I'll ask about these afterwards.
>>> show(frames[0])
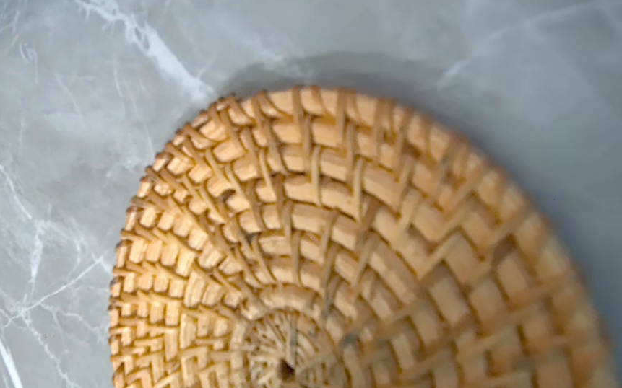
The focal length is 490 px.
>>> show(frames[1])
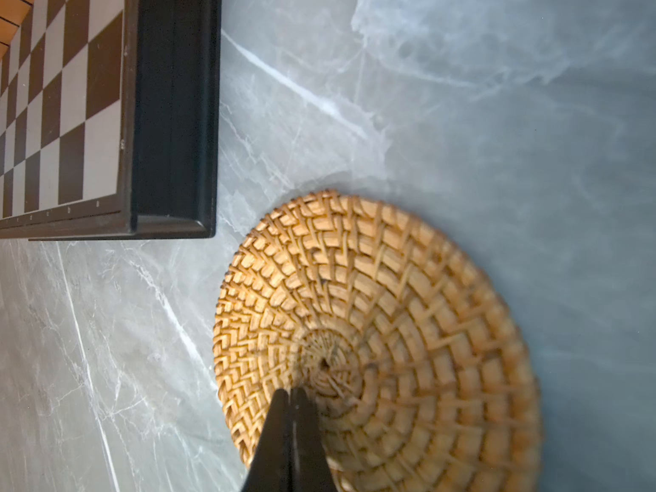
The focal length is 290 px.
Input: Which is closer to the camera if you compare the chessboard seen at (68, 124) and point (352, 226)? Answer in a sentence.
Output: The chessboard seen at (68, 124) and point (352, 226) differ in depth, and the closer of them is point (352, 226).
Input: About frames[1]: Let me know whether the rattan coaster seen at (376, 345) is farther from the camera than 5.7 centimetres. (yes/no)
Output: Yes.
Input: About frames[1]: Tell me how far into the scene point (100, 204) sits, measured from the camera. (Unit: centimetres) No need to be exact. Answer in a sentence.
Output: Judging by eye, point (100, 204) is 11 centimetres from the camera.
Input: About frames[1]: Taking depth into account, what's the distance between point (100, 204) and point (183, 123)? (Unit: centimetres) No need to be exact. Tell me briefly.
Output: The straight-line distance between point (100, 204) and point (183, 123) is 5 centimetres.
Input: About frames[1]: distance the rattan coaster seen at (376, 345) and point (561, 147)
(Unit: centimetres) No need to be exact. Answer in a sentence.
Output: Point (561, 147) lies at a distance from the rattan coaster seen at (376, 345) of about 6 centimetres.
